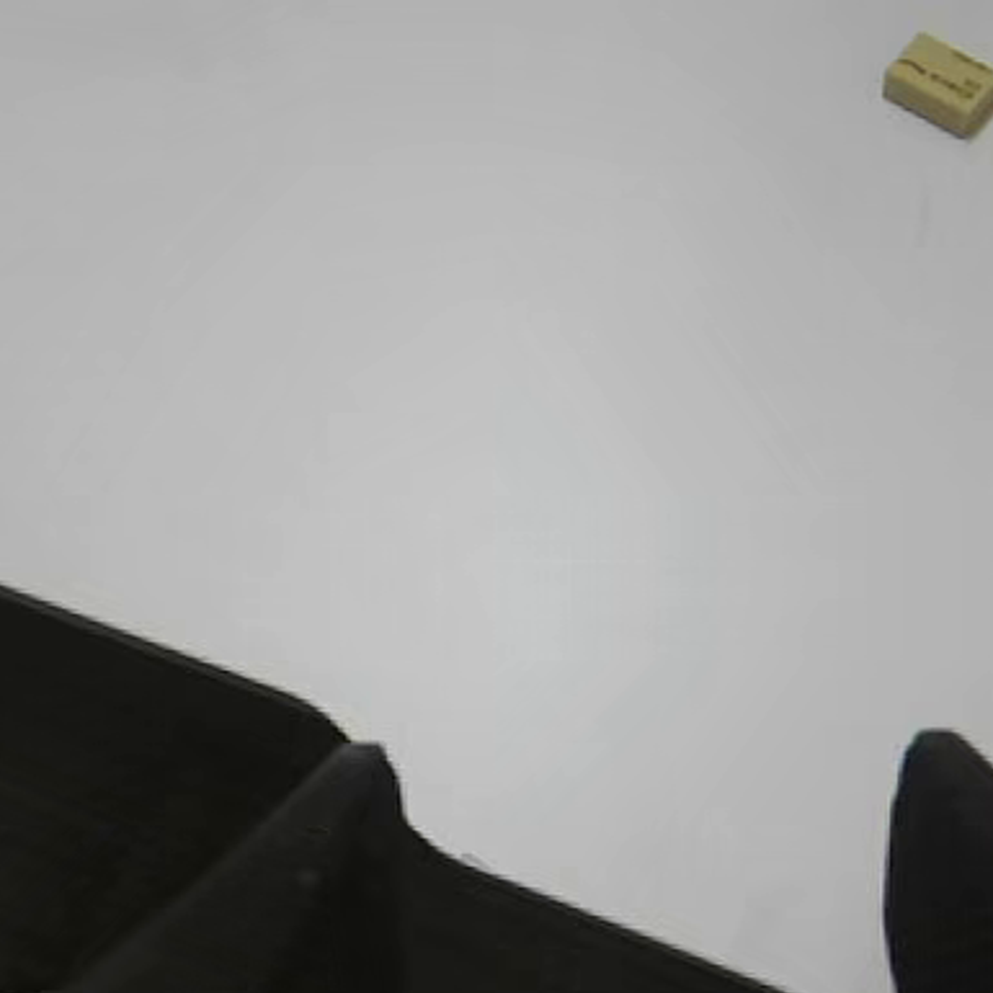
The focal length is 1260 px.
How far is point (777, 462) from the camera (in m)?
0.355
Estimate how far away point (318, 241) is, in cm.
39.2
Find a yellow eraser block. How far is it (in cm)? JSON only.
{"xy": [937, 83], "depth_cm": 39.6}
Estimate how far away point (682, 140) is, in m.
0.404
